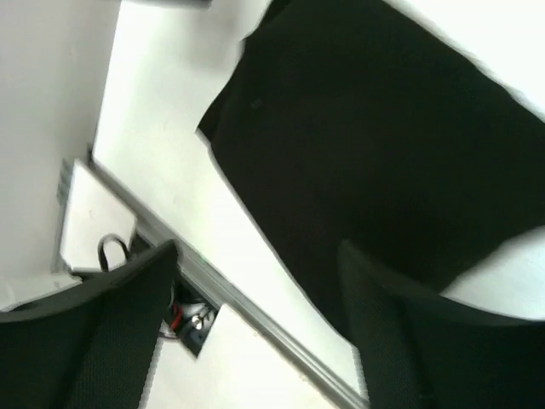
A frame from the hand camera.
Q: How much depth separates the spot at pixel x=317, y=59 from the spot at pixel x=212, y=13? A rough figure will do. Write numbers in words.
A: Seven centimetres.
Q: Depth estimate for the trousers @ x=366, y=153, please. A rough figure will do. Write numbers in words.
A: Thirty-one centimetres.
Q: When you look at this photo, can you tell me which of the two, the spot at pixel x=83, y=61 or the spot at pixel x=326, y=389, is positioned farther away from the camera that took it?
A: The spot at pixel x=83, y=61.
